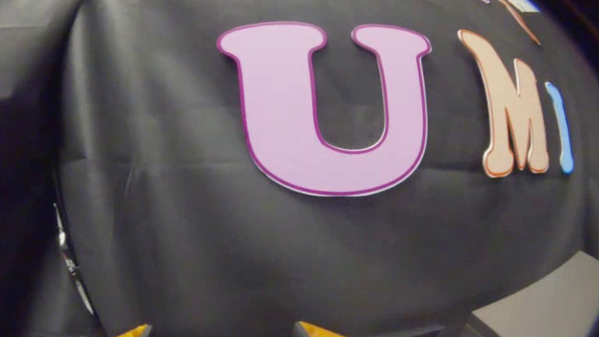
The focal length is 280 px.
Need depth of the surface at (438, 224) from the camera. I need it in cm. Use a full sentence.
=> Along the camera's viewing axis, the surface at (438, 224) is 40.9 cm out.
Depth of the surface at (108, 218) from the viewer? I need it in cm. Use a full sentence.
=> The distance from the camera to the surface at (108, 218) is 28.8 cm.
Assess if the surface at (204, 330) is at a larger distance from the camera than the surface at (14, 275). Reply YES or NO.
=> YES
